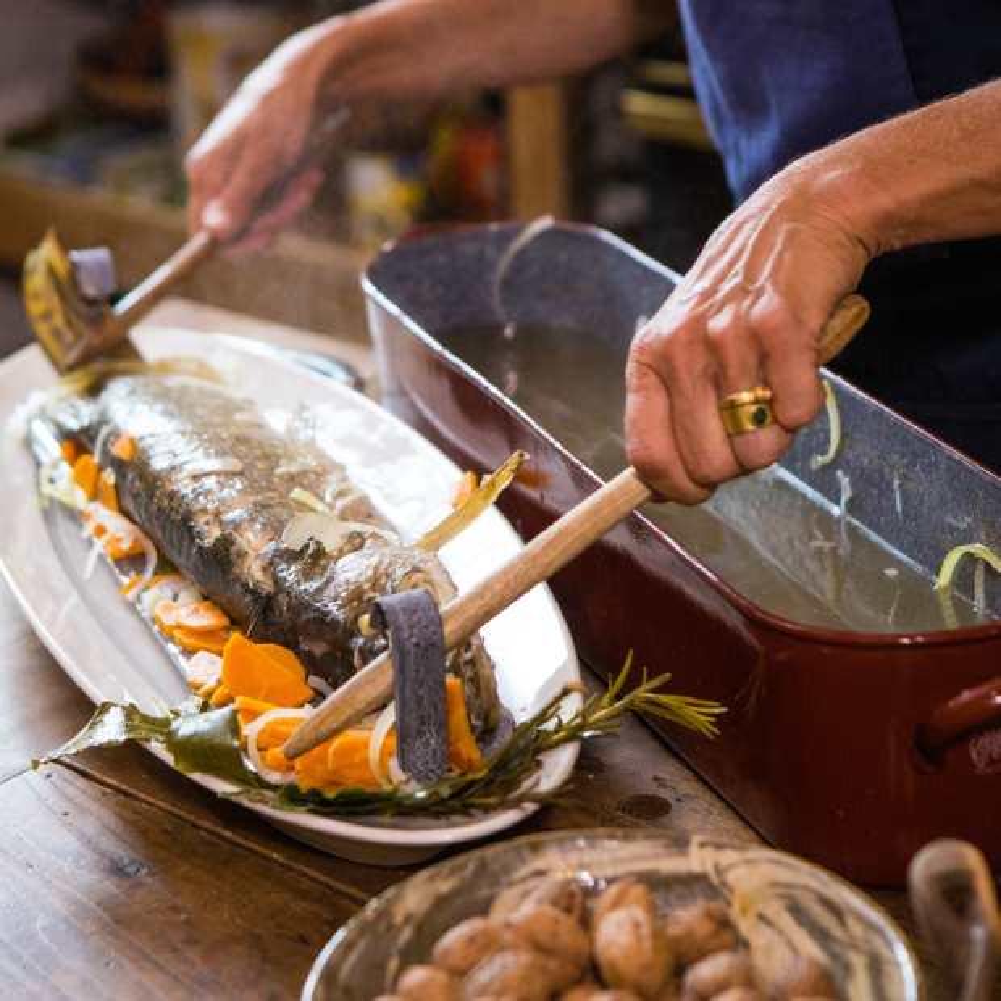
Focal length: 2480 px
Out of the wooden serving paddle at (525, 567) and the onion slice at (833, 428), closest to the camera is the wooden serving paddle.
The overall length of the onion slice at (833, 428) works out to 4.3 centimeters.
